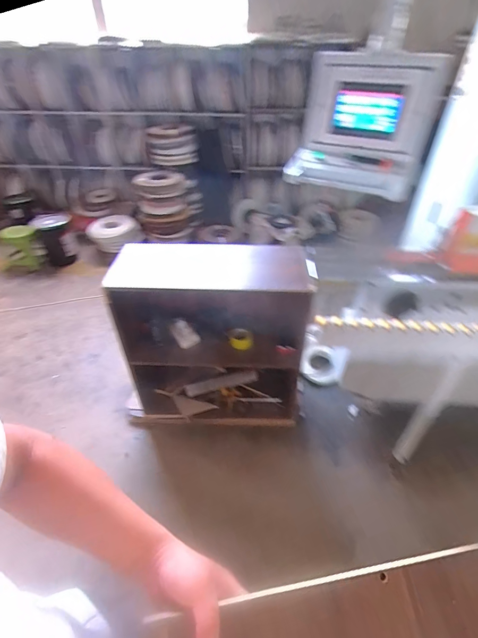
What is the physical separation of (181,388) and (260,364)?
1.593 ft

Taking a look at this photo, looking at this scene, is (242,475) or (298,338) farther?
(242,475)

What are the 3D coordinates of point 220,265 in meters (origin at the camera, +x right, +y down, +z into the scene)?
(-0.087, -0.257, 1.528)

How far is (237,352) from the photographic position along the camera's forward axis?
151.9 cm

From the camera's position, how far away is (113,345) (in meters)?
2.149

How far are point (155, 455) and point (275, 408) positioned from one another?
2.208ft

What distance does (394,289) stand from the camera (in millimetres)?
1253

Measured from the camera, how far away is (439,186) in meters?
1.599

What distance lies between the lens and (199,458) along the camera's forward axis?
1.655 metres

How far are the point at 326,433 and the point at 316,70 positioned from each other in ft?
5.583

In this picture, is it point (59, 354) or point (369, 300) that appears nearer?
point (369, 300)

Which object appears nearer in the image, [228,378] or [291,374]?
[291,374]

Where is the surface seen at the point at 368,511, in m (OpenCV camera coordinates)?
(0.589, 0.875, 1.459)

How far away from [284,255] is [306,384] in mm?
820

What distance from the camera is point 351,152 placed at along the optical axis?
1.409 m

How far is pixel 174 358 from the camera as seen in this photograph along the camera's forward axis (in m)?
1.490

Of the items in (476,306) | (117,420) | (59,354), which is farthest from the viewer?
(59,354)

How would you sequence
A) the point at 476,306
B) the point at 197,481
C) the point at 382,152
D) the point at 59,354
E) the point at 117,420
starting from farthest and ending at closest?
the point at 59,354 → the point at 117,420 → the point at 197,481 → the point at 382,152 → the point at 476,306

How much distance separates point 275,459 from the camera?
1641 millimetres

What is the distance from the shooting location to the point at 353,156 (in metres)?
1.416

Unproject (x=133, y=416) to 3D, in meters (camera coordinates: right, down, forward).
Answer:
(-0.581, 0.534, 1.754)

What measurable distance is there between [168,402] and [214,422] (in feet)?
0.894

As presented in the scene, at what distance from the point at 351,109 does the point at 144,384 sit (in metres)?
1.577
